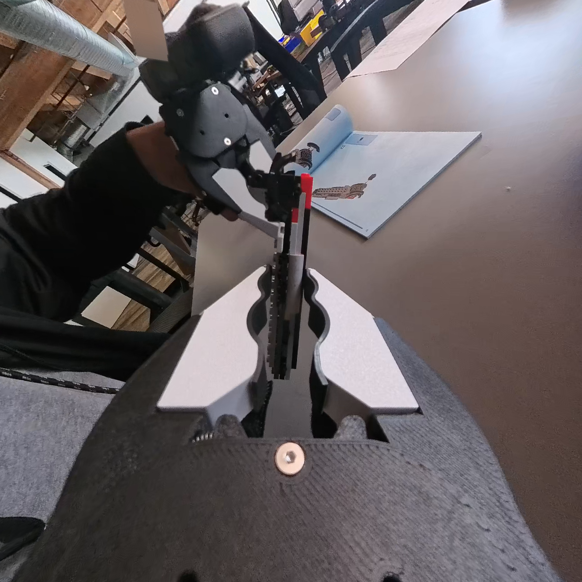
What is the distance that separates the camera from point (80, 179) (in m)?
0.282

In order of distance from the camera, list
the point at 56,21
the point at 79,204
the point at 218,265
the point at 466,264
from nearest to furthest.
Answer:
the point at 466,264 → the point at 79,204 → the point at 218,265 → the point at 56,21

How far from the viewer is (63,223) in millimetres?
301

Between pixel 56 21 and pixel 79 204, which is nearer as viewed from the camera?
pixel 79 204

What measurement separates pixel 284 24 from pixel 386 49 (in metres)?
1.304

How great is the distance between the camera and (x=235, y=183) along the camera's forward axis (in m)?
0.239

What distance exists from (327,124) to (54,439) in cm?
44.4

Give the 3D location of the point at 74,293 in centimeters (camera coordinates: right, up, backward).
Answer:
(-31.0, -0.4, -35.0)

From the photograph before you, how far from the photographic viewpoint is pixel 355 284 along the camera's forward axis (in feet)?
0.662

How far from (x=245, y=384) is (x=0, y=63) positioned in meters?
6.319

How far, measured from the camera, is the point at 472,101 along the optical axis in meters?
0.236

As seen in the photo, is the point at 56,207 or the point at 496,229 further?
the point at 56,207

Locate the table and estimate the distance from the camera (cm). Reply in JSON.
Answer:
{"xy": [456, 315], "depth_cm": 14.2}

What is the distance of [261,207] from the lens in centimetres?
25.4

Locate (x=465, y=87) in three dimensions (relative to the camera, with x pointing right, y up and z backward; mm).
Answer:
(183, 213, -255)

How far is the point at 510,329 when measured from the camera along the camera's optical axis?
0.403 feet

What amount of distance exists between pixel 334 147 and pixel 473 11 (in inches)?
10.22

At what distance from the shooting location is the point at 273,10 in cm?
469.1
